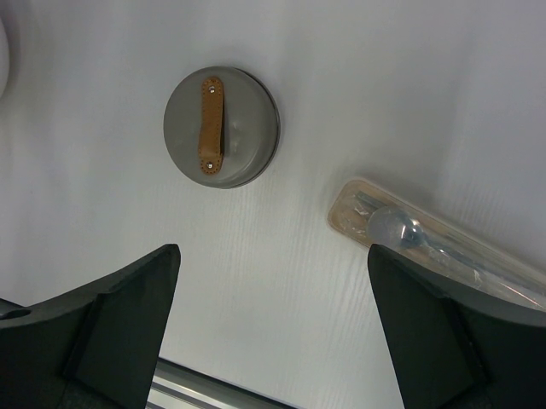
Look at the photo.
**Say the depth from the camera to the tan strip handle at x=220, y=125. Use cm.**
27.9 cm

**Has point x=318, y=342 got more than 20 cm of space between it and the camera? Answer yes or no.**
Yes

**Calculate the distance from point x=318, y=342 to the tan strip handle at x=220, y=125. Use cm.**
22.1 cm

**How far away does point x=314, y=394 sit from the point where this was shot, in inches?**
13.0 in

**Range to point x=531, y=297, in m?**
0.256 m

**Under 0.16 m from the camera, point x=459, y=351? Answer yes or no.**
Yes

